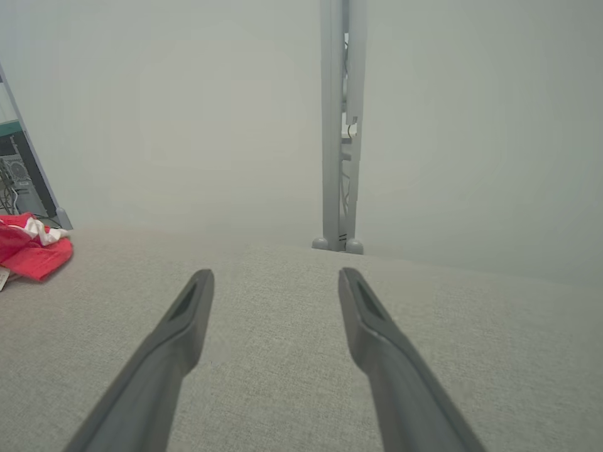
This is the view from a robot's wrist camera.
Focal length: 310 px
**Question:** Which object has the greater depth, the spot at [141, 69] or the spot at [510, 27]?
**Answer:** The spot at [141, 69]

**Question:** Ranking the spot at [24, 90] and the spot at [395, 359] by distance from the camera, which comes out farther?
**Answer:** The spot at [24, 90]

**Question:** Tell me how much more distant the spot at [396, 208] is than the spot at [409, 371].
**Answer:** 59.0 centimeters

**Question:** what is distance of the spot at [86, 34] to the camera
**Answer:** 70.9 centimeters

**Question:** Tell me how far it is between the spot at [510, 27] and the spot at [396, 208].
**Answer:** 32.6 centimeters

